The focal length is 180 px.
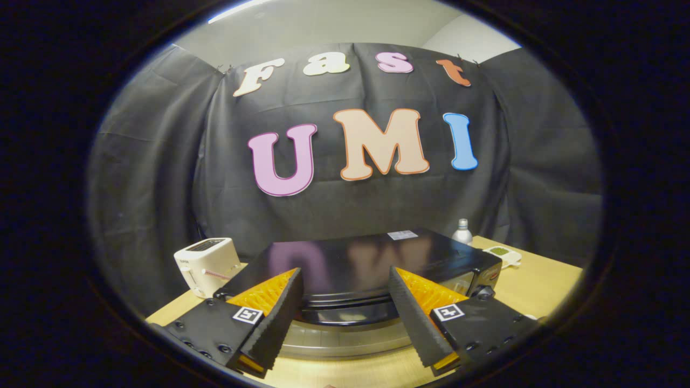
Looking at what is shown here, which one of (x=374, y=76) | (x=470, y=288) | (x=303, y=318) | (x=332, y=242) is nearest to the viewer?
(x=303, y=318)

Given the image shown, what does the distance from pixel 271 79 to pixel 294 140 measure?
0.470 meters

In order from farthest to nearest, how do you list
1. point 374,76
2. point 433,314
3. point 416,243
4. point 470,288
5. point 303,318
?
point 374,76 → point 416,243 → point 470,288 → point 303,318 → point 433,314

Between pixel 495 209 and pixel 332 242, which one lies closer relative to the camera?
pixel 332 242

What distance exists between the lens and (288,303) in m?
0.093

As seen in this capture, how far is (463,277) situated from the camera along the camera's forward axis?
0.442 ft

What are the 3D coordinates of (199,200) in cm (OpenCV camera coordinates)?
(-69.9, -0.6, 60.8)

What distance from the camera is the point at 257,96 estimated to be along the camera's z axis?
60.9 centimetres

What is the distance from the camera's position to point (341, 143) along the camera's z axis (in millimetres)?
614

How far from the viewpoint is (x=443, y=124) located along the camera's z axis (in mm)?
620

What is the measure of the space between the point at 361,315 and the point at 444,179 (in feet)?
2.230

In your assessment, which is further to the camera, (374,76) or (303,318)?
(374,76)

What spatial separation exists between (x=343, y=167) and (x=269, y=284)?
0.552 meters

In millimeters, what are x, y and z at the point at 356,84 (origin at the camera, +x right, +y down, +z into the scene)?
(32, -584, 606)

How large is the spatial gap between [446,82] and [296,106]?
2.555 feet

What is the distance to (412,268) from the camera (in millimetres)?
167

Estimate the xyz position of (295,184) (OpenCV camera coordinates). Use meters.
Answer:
(-0.192, -0.072, 0.619)

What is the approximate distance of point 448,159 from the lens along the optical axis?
63.2 centimetres

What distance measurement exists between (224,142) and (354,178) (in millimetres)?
619

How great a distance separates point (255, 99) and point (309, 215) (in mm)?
675

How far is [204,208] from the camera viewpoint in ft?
2.022

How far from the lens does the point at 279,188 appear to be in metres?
0.620
